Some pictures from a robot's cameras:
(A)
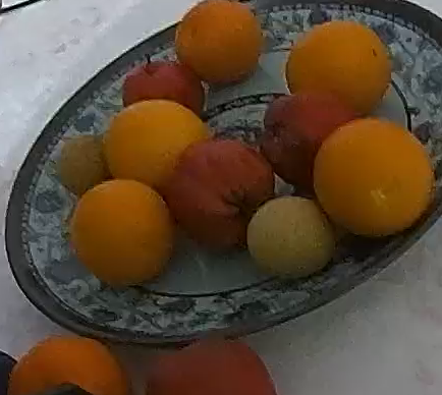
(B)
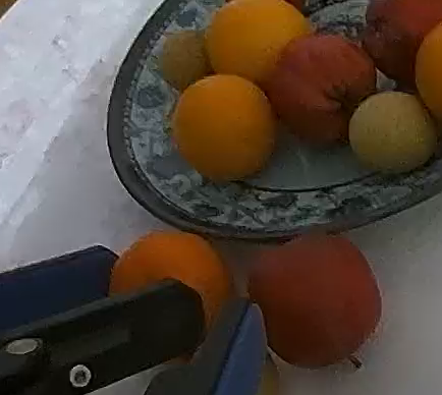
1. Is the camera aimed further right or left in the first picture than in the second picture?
right
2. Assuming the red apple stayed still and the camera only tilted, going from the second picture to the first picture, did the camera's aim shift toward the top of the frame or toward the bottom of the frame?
toward the top of the frame
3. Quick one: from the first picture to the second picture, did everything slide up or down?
up
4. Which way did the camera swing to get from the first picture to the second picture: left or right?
left
